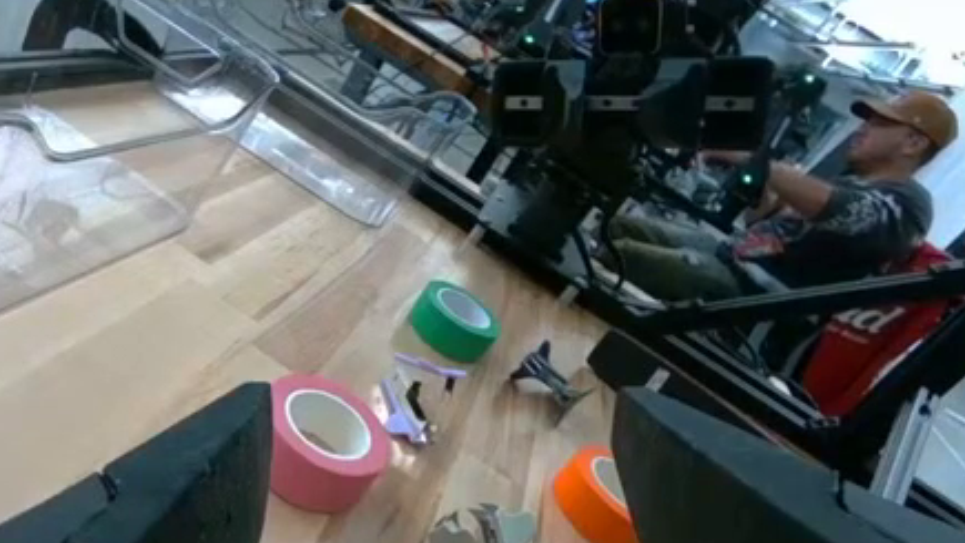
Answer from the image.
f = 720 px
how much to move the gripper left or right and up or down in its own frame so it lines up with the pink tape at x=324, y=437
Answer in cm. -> left by 3.7 cm / down by 11.2 cm
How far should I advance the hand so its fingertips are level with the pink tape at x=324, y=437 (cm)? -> approx. 19.1 cm
